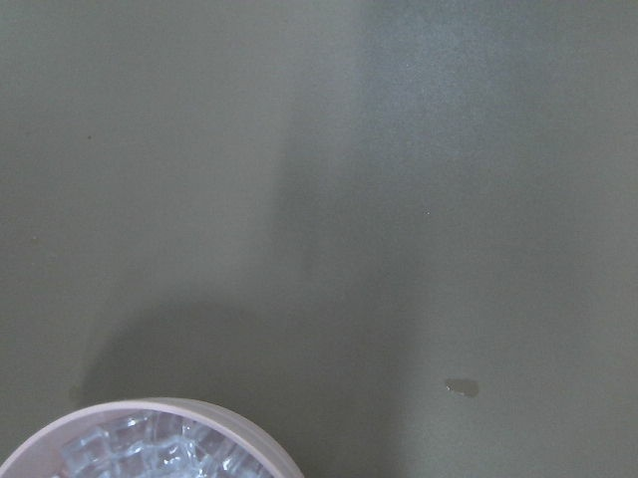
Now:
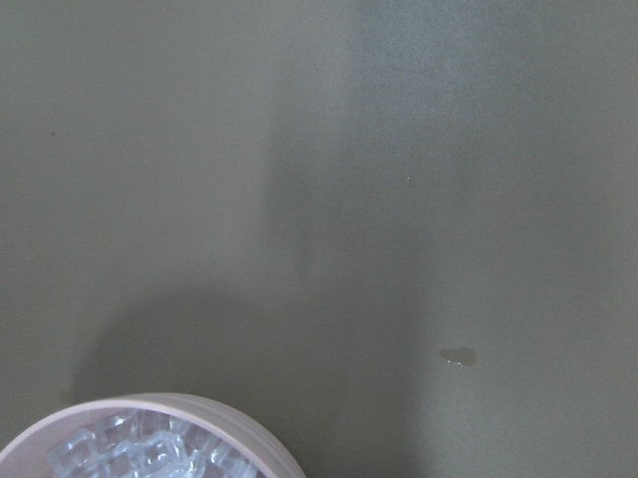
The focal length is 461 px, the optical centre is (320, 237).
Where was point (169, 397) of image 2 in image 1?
[191, 403]
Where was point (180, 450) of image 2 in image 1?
[192, 455]
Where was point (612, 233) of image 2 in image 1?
[614, 283]
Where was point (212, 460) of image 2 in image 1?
[225, 468]
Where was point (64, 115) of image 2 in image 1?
[103, 121]
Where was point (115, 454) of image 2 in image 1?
[127, 454]
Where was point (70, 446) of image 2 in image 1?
[83, 443]
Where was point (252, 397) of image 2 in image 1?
[260, 410]
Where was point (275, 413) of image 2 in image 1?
[281, 427]
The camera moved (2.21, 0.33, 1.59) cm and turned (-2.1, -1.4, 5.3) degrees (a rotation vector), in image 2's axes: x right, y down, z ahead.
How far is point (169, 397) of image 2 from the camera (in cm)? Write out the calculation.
Match in image 1: (191, 403)
Lens distortion: small
Without the rotation = (191, 403) rotated by (2.1, 1.4, -5.3) degrees = (219, 394)
Disparity in x = 219 - 169 = 50 px
Pixels from centre = 219 - 320 = -101 px
Depth = (focal length * move right - pixels from centre * move ahead) / disparity = (461 * 2.21 - (-101) * 1.59) / 50 = (1018.81 - (-160.59)) / 50 = 1179.4 / 50 = 23.6 cm
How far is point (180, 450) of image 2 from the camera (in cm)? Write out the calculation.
Match in image 1: (192, 455)
Lens distortion: small
Without the rotation = (192, 455) rotated by (2.1, 1.4, -5.3) degrees = (225, 444)
Disparity in x = 225 - 180 = 45 px
Pixels from centre = 225 - 320 = -95 px
Depth = (focal length * move right - pixels from centre * move ahead) / disparity = (461 * 2.21 - (-95) * 1.59) / 45 = (1018.81 - (-151.05)) / 45 = 1169.86 / 45 = 26.0 cm
